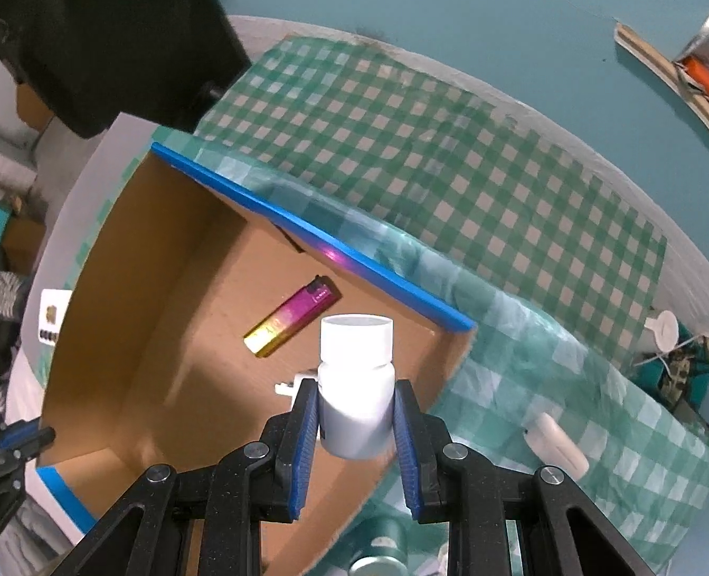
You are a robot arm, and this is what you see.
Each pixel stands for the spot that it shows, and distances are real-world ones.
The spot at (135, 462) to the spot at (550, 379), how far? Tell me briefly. approx 409 mm
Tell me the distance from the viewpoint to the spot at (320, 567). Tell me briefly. Looks like 217 mm.
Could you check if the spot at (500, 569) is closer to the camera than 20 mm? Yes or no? No
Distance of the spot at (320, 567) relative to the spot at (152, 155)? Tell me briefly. Close to 364 mm.
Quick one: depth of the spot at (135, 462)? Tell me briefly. 249 mm or so.
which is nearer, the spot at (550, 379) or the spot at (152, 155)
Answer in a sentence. Pretty sure it's the spot at (152, 155).
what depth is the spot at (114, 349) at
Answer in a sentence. Its depth is about 224 mm.
